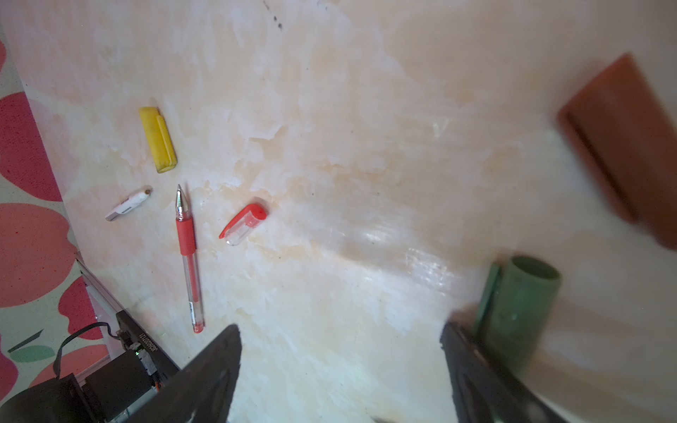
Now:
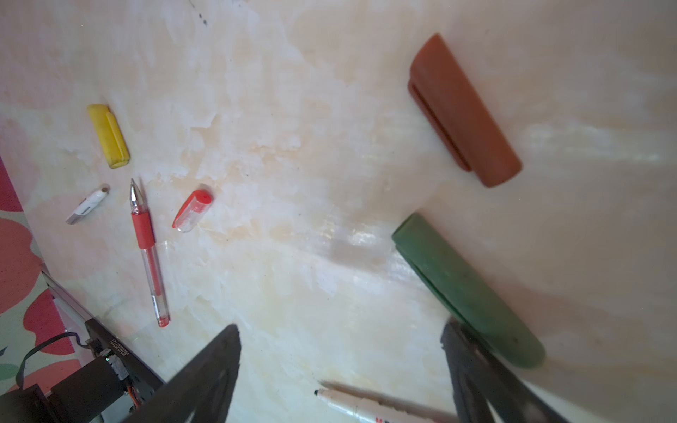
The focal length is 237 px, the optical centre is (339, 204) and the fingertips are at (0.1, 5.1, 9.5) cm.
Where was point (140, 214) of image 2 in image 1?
[184, 221]
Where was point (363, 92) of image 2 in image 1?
[482, 115]
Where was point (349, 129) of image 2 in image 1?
[455, 156]
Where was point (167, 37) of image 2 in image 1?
[232, 40]
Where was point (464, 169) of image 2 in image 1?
[626, 220]
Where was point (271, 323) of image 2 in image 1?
[321, 348]
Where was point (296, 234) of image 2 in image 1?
[365, 263]
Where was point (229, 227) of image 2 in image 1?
[282, 245]
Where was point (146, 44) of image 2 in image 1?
[207, 47]
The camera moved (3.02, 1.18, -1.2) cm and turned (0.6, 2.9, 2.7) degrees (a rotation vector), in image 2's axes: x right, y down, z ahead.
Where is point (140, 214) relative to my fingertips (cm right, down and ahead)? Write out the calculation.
Match in image 1: (184, 221)
Lens distortion: small
With the camera's turn undone = (184, 221) rotated by (-0.6, -2.9, -2.7) degrees = (167, 232)
Shift in x = 167 - 140 = 27 px
Pixels from centre = 167 - 339 = -172 px
Depth = (focal length · move right - pixels from centre · move ahead) / shift = (237 · 3.02 - (-172) · (-1.2)) / 27 = (715.74 - 206.4) / 27 = 509.34 / 27 = 18.9 cm
Right of the camera = (x - centre x) · depth / focal length = (140 - 339) · 18.9 / 237 = -15.9 cm
Down from the camera = (y - centre y) · depth / focal length = (214 - 204) · 18.9 / 237 = 0.8 cm
From the fingertips = (right, down, depth) - fingertips = (-15.9, 0.8, 18.9) - (0.1, 5.1, 9.5) = (-16.0, -4.3, 9.4) cm
Would the fingertips close on that exact spot? no
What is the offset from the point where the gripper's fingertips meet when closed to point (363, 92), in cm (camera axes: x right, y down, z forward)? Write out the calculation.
Match in image 1: (482, 115)
Lens distortion: small
With the camera's turn undone = (482, 115) rotated by (-0.6, -2.9, -2.7) degrees = (461, 114)
Shift in x = 461 - 363 = 98 px
Pixels from centre = 461 - 339 = 122 px
Depth = (focal length · move right - pixels from centre · move ahead) / shift = (237 · 3.02 - 122 · (-1.2)) / 98 = (715.74 - (-146.4)) / 98 = 862.14 / 98 = 8.8 cm
Right of the camera ≈ 0.9 cm
Down from the camera ≈ -3.9 cm
From the fingertips = (right, down, depth) - fingertips = (0.9, -3.9, 8.8) - (0.1, 5.1, 9.5) = (0.8, -9.0, -0.7) cm
Would the fingertips close on that exact spot? no
